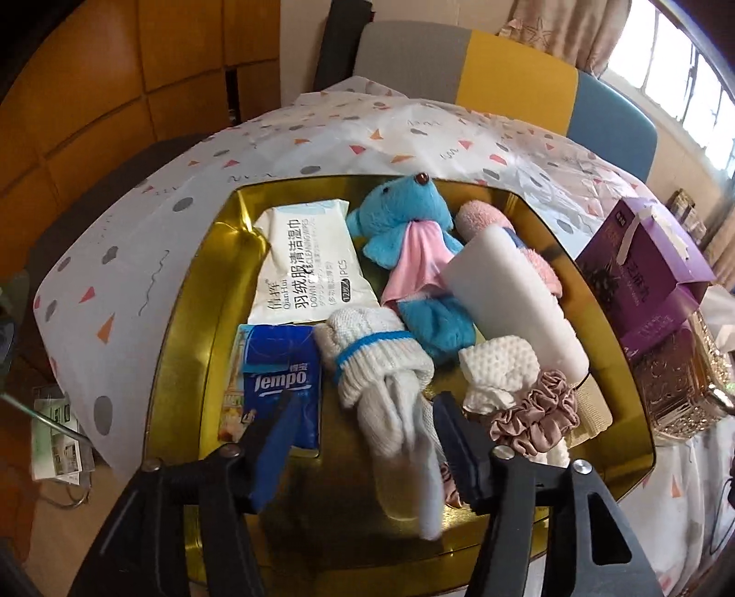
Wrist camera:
proximity winner the satin scrunchie located at x=538, y=413 vs the Tempo tissue pack located at x=280, y=381: satin scrunchie
depth at the blue plush toy located at x=414, y=248 (centimeters): 18.1
the white sponge block located at x=515, y=303-to-wet-wipe packet located at x=308, y=262 depth gap (centimeters): 4.8
measured distance the white sponge block located at x=515, y=303 to the blue plush toy located at x=414, y=248 (centimeters): 7.7
camera-nearest of the spot at pixel x=504, y=431 and the gold tray located at x=184, y=340: spot at pixel x=504, y=431
depth reading for the dimpled white cloth located at x=496, y=372 (centimeters): 13.0
closer to viewer the pink sock located at x=483, y=216 vs the white knitted glove located at x=381, y=368: white knitted glove
